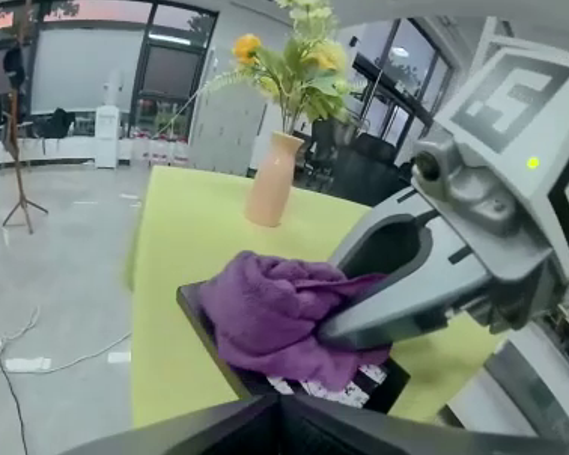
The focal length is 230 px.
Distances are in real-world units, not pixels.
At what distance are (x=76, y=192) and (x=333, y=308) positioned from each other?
289.5cm

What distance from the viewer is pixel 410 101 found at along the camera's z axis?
537.7 centimetres

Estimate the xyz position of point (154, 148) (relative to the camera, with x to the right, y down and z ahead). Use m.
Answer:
(-1.893, -1.256, 3.138)

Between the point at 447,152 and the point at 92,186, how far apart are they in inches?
121.17

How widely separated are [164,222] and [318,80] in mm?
271

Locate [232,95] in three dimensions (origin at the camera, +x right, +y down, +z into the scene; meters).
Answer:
(-0.699, -1.897, 3.117)

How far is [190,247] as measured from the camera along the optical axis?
0.227 m

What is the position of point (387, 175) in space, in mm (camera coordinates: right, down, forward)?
(830, -443, 1819)

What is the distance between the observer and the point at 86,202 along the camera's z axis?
1793mm

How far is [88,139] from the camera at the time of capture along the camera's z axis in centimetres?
272.1

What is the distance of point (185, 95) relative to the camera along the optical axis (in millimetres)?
3432

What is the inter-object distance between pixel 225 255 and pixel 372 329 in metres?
0.169

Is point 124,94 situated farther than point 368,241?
Yes

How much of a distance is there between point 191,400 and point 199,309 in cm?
5.9

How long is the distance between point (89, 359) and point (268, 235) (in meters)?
1.028

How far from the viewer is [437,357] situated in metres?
0.195

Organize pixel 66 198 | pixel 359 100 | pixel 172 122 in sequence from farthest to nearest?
pixel 359 100, pixel 172 122, pixel 66 198

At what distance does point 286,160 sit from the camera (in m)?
0.311

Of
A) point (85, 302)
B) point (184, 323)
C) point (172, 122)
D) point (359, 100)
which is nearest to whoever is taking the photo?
point (184, 323)

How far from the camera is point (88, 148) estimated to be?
108.17 inches

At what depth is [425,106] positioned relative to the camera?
5.631 meters

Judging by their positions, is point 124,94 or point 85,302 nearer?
point 85,302

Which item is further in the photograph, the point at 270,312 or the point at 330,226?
the point at 330,226
